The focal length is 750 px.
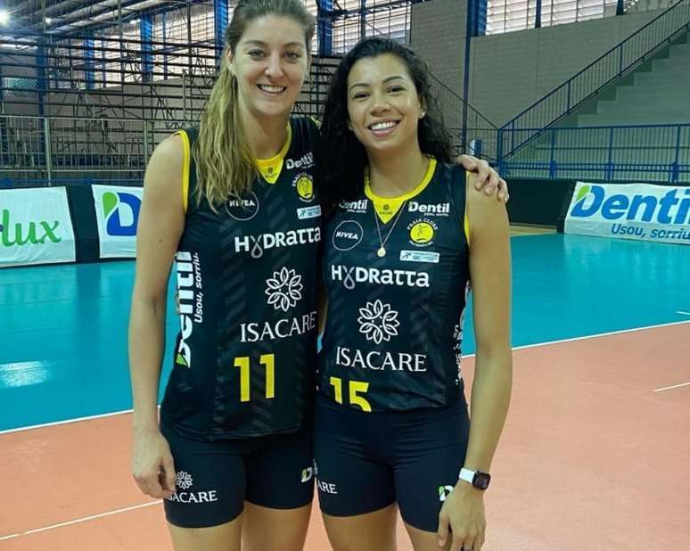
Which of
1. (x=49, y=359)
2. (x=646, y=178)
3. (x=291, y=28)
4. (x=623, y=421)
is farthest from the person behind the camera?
(x=646, y=178)

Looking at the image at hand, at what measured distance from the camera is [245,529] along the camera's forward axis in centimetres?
219

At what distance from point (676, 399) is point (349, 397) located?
398 centimetres

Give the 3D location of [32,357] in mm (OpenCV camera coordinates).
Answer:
(-2625, 685, 6270)

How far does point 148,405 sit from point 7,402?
369 cm

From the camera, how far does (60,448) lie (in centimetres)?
429

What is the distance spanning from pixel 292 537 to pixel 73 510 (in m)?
1.83

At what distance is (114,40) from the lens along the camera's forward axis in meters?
18.1

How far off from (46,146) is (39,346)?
7.83m

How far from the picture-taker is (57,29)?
112 ft

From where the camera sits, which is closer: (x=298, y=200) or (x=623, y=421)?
(x=298, y=200)

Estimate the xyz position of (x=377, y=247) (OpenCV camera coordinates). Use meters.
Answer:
(0.09, -0.07, 1.99)

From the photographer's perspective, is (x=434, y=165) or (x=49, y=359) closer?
(x=434, y=165)

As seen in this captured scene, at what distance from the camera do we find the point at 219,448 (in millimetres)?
2014

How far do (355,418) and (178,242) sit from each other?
669 mm

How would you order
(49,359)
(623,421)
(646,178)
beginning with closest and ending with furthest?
(623,421) < (49,359) < (646,178)

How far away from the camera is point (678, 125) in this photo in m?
16.5

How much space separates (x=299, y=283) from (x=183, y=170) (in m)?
0.43

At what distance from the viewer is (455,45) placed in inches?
955

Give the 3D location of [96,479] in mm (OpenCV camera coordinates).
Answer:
(-1284, 1053, 3859)

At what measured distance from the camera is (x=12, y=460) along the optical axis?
13.5 ft

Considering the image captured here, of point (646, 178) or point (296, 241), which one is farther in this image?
point (646, 178)

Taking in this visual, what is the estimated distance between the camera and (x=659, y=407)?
5086mm
